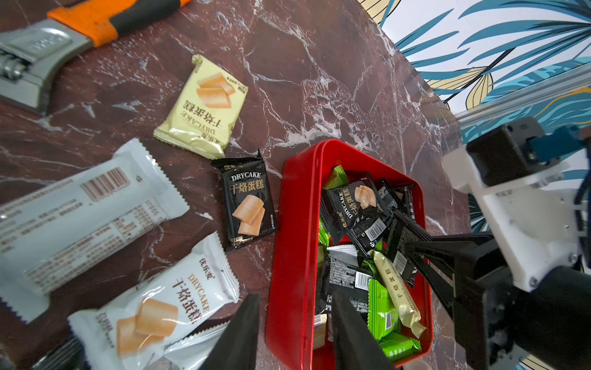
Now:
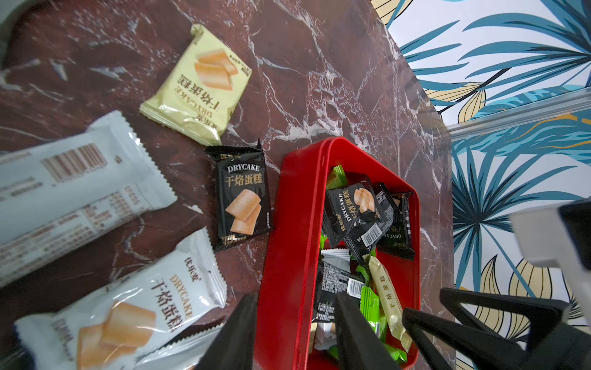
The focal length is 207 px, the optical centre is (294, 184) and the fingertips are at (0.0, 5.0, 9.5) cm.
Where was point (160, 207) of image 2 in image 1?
[175, 217]
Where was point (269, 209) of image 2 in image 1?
[273, 211]
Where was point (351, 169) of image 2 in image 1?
[351, 168]
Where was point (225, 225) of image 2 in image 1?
[233, 228]
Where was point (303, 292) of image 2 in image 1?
[306, 289]
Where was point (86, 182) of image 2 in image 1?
[115, 199]
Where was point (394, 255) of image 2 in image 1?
[402, 248]
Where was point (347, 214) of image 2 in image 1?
[348, 211]
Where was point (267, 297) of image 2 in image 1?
[277, 293]
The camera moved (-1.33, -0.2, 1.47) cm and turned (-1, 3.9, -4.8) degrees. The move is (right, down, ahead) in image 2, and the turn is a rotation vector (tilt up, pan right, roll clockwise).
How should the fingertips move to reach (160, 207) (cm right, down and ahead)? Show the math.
Match in image 1: (175, 217)
Lens distortion: small
Corrected for the turn = (175, 217) rotated by (1, -3.9, 4.8) degrees = (153, 204)
Shift in x = 153 − 160 = -7 px, too small to triangulate
Depth by eye ≈ 12.9 cm
Right of the camera = (x − centre x) × depth / focal length = (160 − 294) × 12.9 / 207 = -8.4 cm
Down from the camera = (y − centre y) × depth / focal length = (207 − 184) × 12.9 / 207 = 1.4 cm
From the fingertips = (right, down, depth) − fingertips = (-8.4, 1.4, 12.9) − (0.0, 5.0, 9.5) = (-8.4, -3.6, 3.4) cm
Between the fingers? no
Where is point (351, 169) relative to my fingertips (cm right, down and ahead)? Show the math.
Match in image 1: (351, 168)
Lens distortion: small
Corrected for the turn = (351, 168) rotated by (1, -3.9, 4.8) degrees = (337, 169)
Shift in x = 337 − 351 = -14 px
Pixels from centre = 337 − 294 = 43 px
Depth = (focal length × move right − pixels from centre × move ahead) / shift = (207 × (-1.33) − 43 × 1.47) / (-14) = (-275.31 − 63.21) / (-14) = -338.52 / (-14) = 24.2 cm
Right of the camera ≈ 6.6 cm
Down from the camera ≈ -1.6 cm
From the fingertips = (right, down, depth) − fingertips = (6.6, -1.6, 24.2) − (0.0, 5.0, 9.5) = (6.6, -6.6, 14.7) cm
Between the fingers? no
